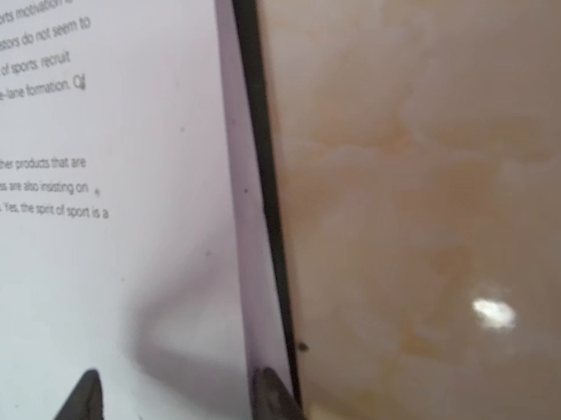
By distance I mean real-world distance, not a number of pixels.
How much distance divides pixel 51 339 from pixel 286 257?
7.6cm

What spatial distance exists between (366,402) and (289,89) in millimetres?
71

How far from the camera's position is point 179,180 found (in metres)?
0.09

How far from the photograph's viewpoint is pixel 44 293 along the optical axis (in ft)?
0.34

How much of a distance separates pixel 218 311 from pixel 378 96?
0.193ft

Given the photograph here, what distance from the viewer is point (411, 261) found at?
0.09 meters

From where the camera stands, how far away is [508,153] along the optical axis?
0.280 ft

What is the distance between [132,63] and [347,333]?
0.08m

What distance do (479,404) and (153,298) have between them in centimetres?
7.5

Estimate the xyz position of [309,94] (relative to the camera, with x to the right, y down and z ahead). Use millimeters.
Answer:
(6, -24, 86)

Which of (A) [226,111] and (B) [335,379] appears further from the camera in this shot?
(B) [335,379]

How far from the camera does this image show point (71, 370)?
0.368 ft

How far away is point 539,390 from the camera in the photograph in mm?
97

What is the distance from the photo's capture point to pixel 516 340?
3.74 inches

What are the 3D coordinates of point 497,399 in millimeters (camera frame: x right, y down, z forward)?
(42, 36, 99)

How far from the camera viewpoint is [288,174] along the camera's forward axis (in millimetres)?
91

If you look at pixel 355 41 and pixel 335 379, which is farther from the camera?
pixel 335 379

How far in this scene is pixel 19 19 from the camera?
0.270 ft

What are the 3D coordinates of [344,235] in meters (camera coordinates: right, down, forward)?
(0.013, 0.005, 0.094)

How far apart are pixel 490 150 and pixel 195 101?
5.8 cm
